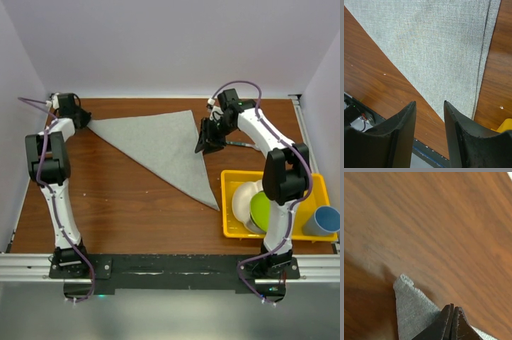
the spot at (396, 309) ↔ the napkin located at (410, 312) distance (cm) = 1.2
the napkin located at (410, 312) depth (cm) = 14.1
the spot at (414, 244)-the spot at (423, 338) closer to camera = spot at (423, 338)
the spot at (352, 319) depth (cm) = 13.7
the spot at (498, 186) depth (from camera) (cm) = 18.8
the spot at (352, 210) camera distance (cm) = 13.5
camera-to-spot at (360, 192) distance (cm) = 13.7
